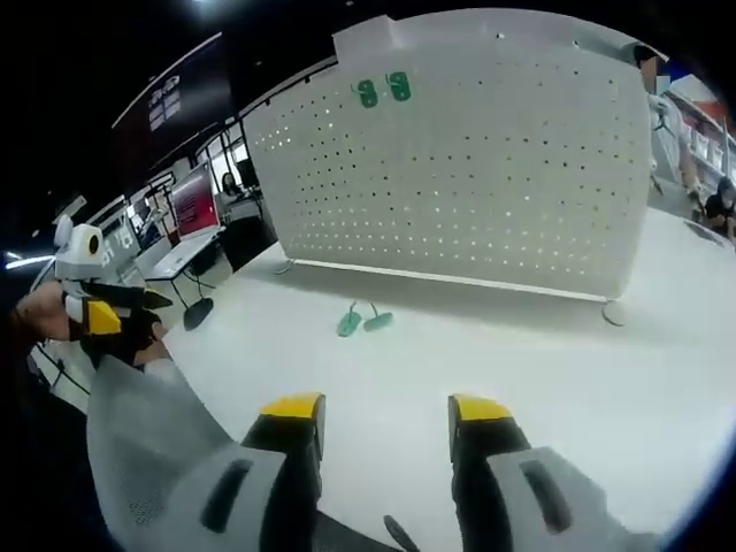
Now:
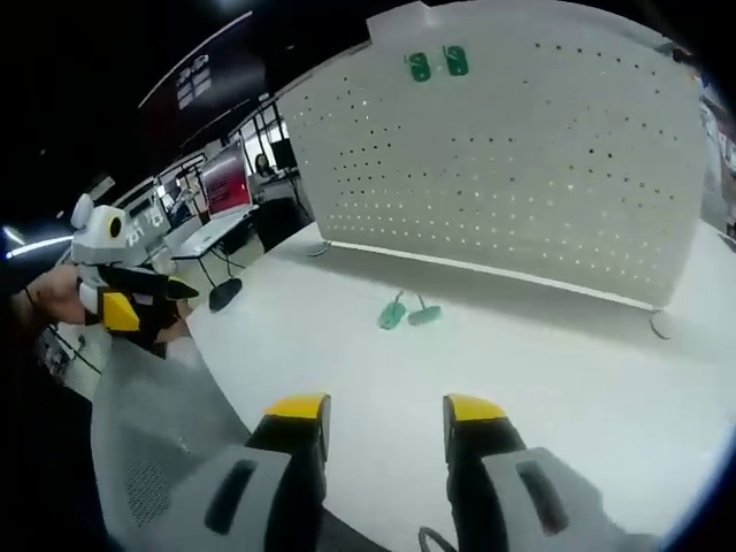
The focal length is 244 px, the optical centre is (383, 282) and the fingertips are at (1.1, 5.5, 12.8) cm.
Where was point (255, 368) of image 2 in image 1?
[231, 380]
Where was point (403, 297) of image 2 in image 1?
[357, 306]
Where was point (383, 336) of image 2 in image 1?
[342, 343]
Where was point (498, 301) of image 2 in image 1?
[448, 305]
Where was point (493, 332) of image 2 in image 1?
[442, 333]
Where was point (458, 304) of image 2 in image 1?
[408, 310]
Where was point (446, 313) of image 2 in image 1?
[398, 319]
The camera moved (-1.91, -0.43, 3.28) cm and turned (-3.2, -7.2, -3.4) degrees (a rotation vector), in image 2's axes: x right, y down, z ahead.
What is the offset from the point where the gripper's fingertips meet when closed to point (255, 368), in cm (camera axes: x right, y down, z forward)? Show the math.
Match in image 1: (231, 380)
Lens distortion: too large to triangulate
Depth by eye ≈ 30.1 cm
Right of the camera ≈ -18.3 cm
Down from the camera ≈ 12.4 cm
From the fingertips = (right, down, depth) - fingertips = (-18.3, 12.4, 30.1) - (1.1, 5.5, 12.8) = (-19.4, 6.9, 17.3) cm
Between the fingers? no
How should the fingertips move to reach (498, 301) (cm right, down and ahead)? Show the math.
Match in image 1: (448, 305)
Lens distortion: too large to triangulate
Depth by eye ≈ 31.0 cm
Right of the camera ≈ 16.0 cm
Down from the camera ≈ 2.7 cm
From the fingertips = (right, down, depth) - fingertips = (16.0, 2.7, 31.0) - (1.1, 5.5, 12.8) = (14.9, -2.8, 18.2) cm
Between the fingers? no
